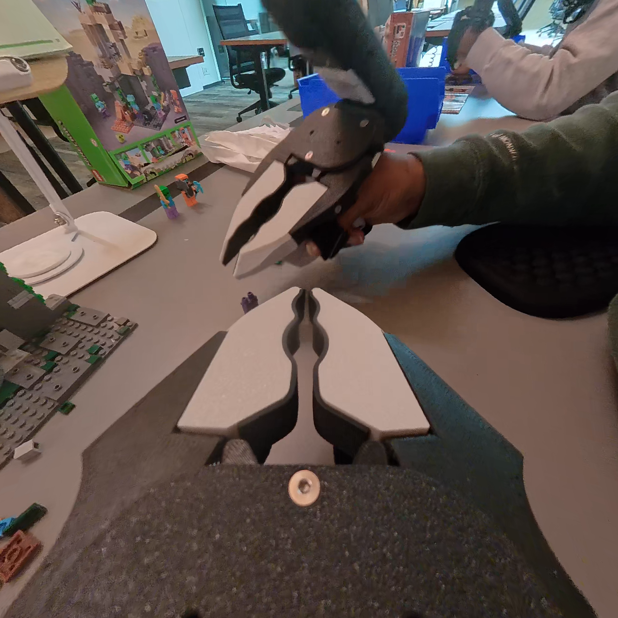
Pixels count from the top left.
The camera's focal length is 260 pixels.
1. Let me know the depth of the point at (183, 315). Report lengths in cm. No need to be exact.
roughly 25 cm
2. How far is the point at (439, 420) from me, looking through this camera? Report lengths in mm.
roughly 66 mm
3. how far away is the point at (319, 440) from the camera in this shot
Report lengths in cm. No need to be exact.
roughly 17 cm
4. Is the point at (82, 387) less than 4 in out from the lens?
no
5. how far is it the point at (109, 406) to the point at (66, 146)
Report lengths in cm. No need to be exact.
roughly 417 cm
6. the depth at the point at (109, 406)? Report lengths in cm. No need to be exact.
roughly 20 cm
